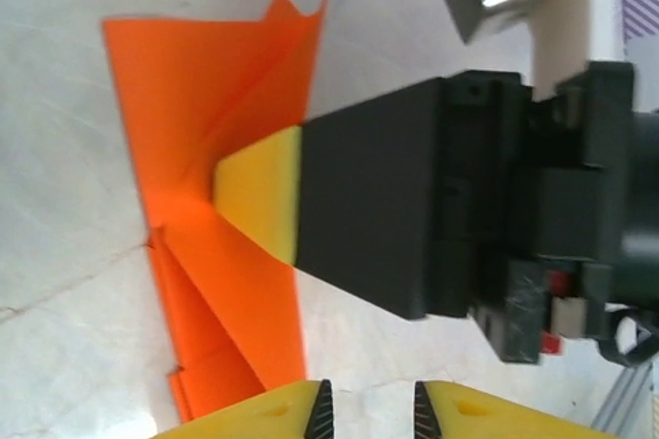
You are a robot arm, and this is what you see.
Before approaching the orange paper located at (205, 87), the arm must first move 4.9 centimeters to the left and 3.4 centimeters up.
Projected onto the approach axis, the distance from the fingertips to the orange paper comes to 8.8 centimeters.
